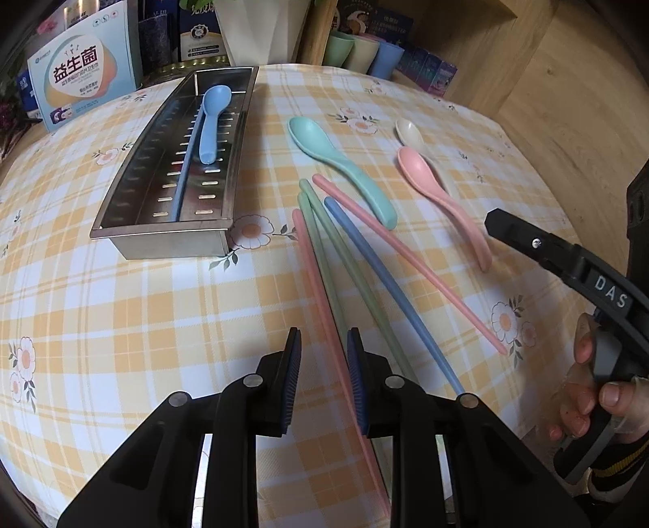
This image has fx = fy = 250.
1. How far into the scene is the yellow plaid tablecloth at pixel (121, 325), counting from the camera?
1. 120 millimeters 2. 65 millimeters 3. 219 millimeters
1
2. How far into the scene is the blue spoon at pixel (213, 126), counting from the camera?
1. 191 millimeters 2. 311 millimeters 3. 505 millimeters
1
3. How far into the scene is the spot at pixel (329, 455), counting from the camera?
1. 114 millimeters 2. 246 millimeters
1
